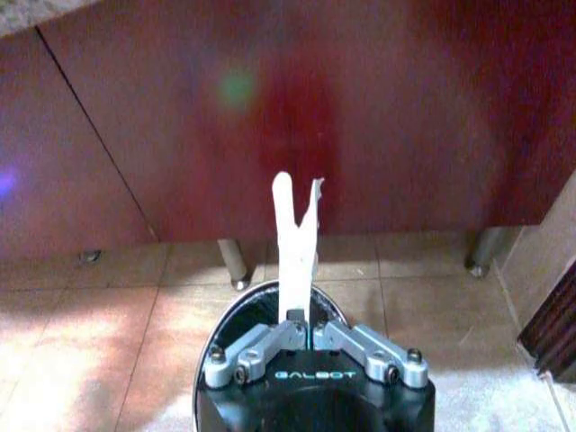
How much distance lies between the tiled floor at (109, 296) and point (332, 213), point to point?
roughly 69.1cm

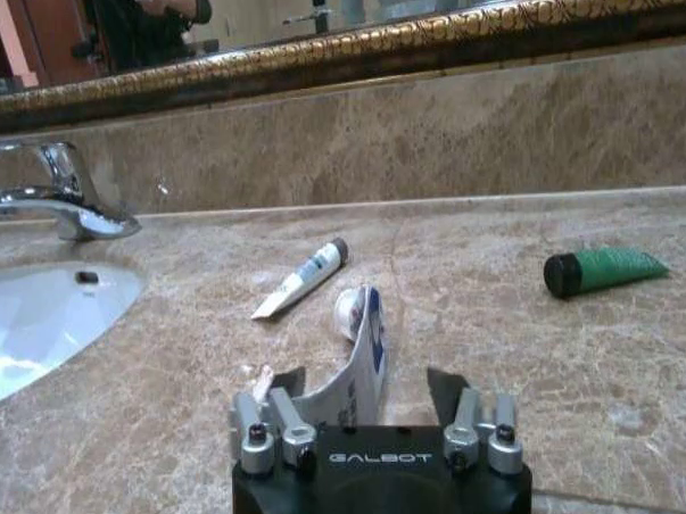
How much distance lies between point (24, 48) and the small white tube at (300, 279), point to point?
roughly 262.2cm

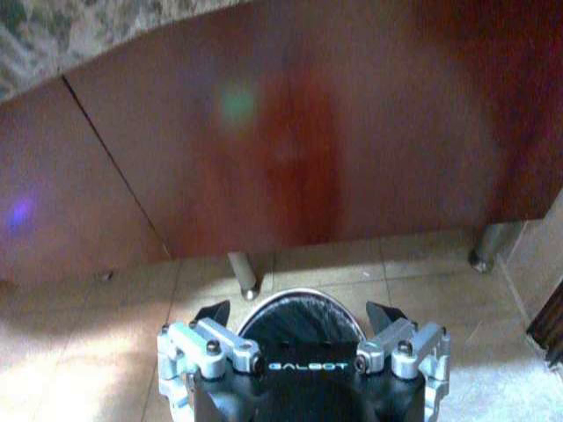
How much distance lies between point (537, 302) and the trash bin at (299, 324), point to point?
roughly 53.2cm

